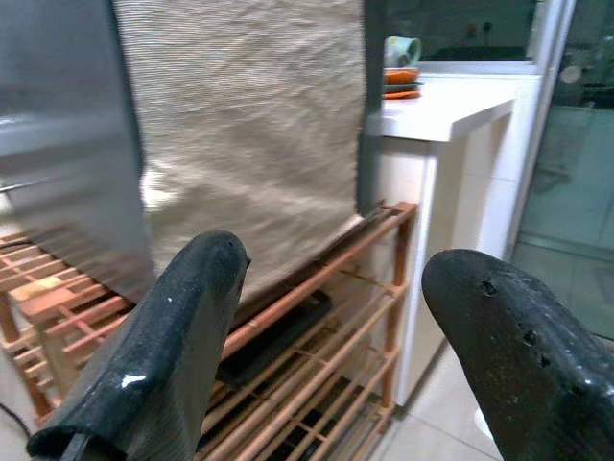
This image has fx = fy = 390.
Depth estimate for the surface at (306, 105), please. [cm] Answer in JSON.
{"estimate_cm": 41.6}

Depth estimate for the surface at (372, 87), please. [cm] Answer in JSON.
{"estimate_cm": 53.1}

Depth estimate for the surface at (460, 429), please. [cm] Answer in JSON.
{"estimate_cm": 92.1}

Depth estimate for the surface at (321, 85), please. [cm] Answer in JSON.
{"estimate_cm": 42.9}

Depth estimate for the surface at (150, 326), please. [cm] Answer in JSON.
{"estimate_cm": 6.1}

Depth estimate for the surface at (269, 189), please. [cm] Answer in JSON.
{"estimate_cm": 40.3}

